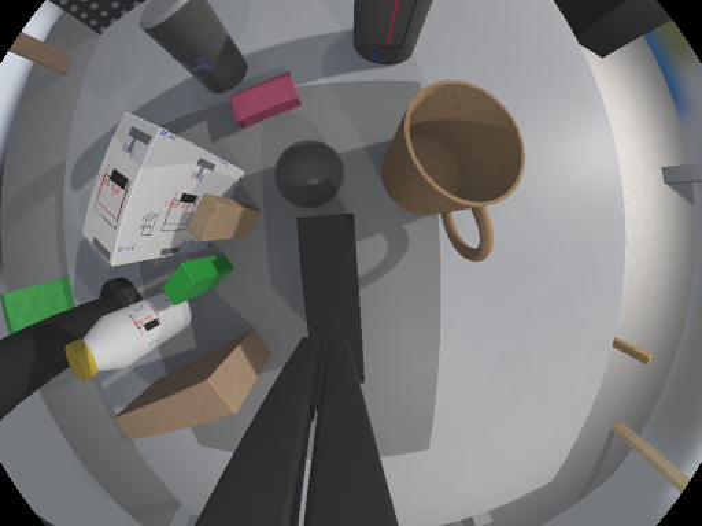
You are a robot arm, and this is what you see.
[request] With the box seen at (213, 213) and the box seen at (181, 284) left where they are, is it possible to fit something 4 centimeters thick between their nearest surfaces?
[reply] no
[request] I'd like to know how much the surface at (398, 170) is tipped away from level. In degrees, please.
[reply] 90
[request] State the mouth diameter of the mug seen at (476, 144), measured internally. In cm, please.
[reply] 8
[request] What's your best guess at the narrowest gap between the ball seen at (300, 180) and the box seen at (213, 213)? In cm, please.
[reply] 3
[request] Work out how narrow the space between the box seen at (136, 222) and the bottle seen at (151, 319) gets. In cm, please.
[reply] 6
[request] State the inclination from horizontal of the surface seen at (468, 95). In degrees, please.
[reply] 90
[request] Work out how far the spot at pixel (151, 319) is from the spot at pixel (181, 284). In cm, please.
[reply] 6
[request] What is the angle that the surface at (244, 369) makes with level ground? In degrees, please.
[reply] 90
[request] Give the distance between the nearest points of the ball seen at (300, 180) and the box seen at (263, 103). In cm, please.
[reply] 5
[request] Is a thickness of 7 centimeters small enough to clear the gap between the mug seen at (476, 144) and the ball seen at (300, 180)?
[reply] no
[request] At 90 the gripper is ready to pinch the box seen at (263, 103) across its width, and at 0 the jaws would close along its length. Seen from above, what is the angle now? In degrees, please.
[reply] 19
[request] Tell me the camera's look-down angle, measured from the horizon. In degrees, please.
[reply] 83
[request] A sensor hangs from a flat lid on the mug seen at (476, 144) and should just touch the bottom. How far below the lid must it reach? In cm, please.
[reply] 10
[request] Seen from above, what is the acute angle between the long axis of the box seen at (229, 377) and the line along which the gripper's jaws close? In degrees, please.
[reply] 30
